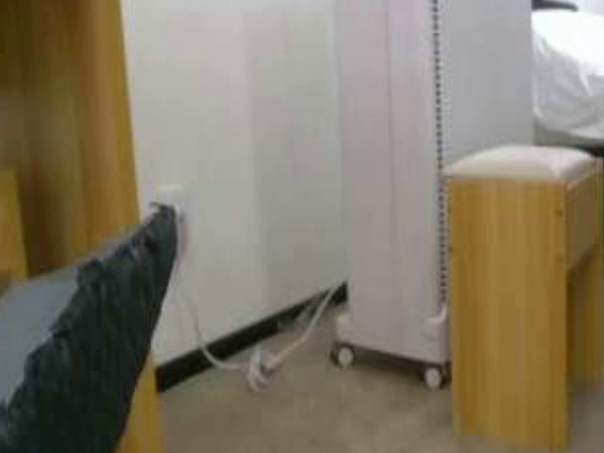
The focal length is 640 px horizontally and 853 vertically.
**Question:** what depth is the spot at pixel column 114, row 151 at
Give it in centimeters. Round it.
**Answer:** 78 cm

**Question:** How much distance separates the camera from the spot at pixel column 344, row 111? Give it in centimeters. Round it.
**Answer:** 151 cm

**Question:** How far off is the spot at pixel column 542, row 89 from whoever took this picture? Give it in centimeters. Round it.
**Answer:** 241 cm

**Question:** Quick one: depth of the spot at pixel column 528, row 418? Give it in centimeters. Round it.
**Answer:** 116 cm

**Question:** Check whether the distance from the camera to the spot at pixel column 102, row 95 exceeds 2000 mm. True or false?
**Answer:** false

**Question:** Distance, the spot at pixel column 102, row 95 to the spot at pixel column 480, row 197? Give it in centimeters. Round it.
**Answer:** 69 cm

